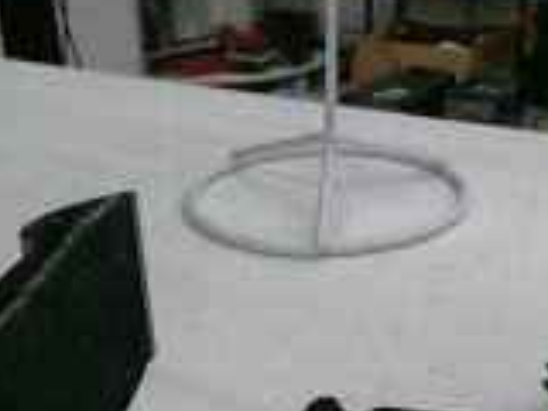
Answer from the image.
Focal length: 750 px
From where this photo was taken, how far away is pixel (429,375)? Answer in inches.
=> 8.8 inches
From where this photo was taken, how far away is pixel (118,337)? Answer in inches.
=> 3.6 inches
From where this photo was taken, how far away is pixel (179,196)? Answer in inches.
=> 14.8 inches
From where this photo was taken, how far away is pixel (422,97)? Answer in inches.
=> 68.3 inches
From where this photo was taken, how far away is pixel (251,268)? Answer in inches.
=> 11.7 inches
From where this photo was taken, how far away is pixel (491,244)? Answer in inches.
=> 12.0 inches
